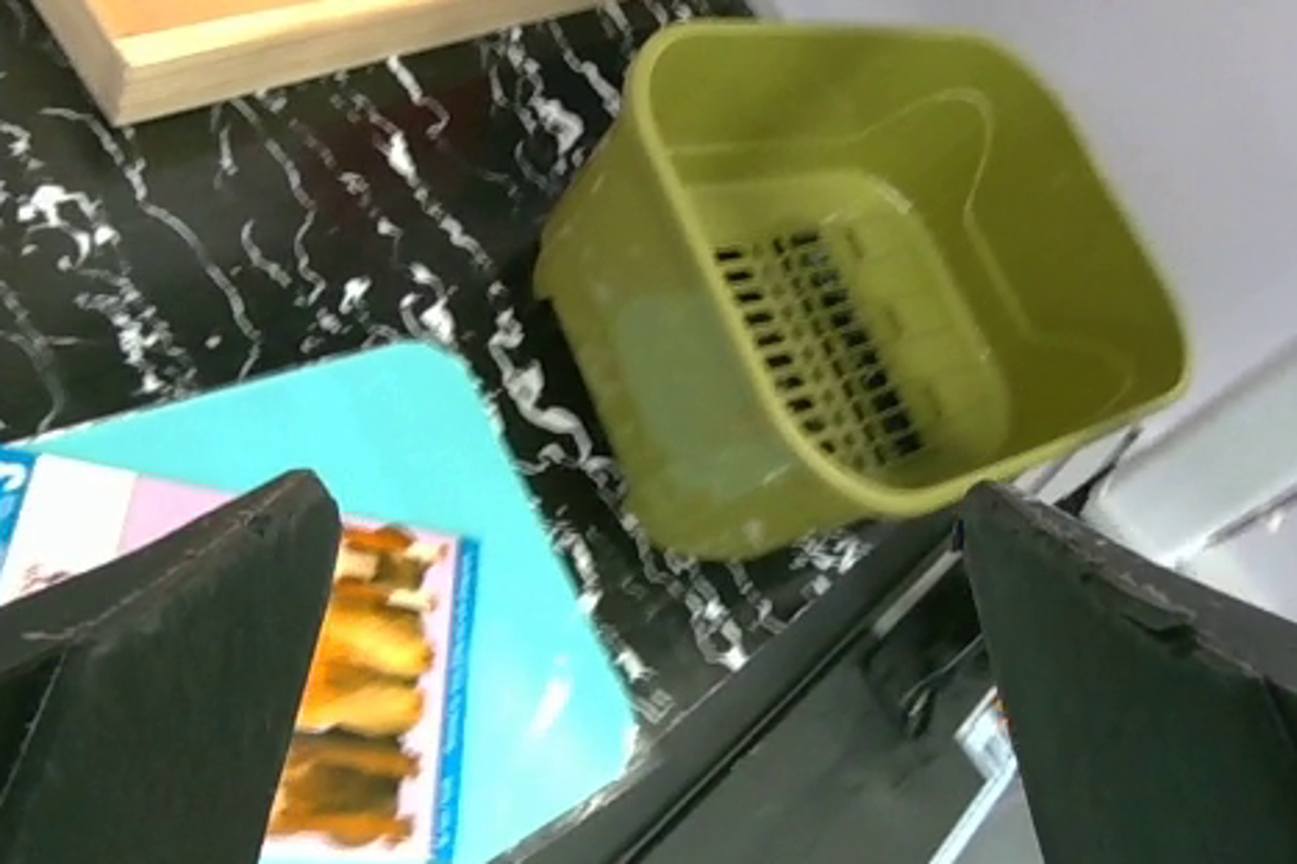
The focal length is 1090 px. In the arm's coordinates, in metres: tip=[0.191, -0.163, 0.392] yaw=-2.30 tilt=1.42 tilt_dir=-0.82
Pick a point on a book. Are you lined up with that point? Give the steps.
Book: at (37, 520)
Going straight down, the gripper lands at: (170, 802)
Gap right in the picture ≈ -0.077 m
Gap up in the picture ≈ 0.104 m
Picture right, in the arm's axes = (cos(yaw), sin(yaw)) = (cos(-2.30), sin(-2.30)) = (-0.666, -0.746)
Picture up, in the arm's axes = (-sin(yaw), cos(yaw)) = (0.746, -0.666)
Move = gap right × picture right + gap up × picture up = -0.077 × (-0.666, -0.746) + 0.104 × (0.746, -0.666) = (0.129, -0.012) m
New position = tip + move = (0.191, -0.163) + (0.129, -0.012) = (0.320, -0.175) m
Distance to move = √(0.129² + (-0.012)²) = 0.130 m
Lined up (within 0.02 m)? 0.130 ≥ 0.02, so no
